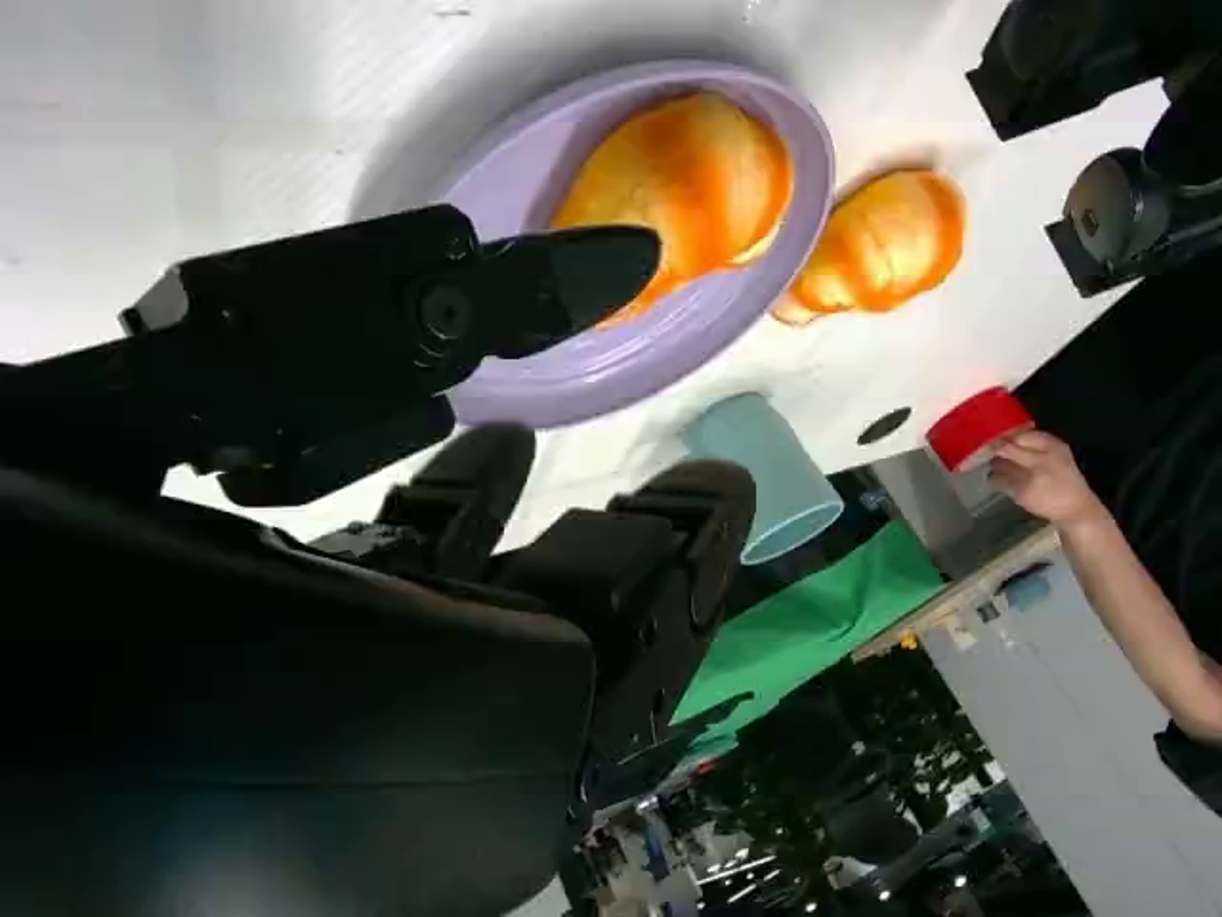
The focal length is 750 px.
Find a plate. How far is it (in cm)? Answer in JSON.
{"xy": [611, 352], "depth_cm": 37.4}
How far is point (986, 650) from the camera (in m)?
2.54
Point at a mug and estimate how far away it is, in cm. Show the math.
Location: (768, 472)
Edge pixels: (722, 401), (799, 545)
Size in pixels = sqrt((799 - 722)^2 + (545 - 401)^2) = 163 px
Actual size ≈ 10.8 cm
Distance = focal length * actual size / size in pixels = 750 * 10.8 / 163 = 49.7 cm
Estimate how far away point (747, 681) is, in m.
1.06
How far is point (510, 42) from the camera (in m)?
0.22
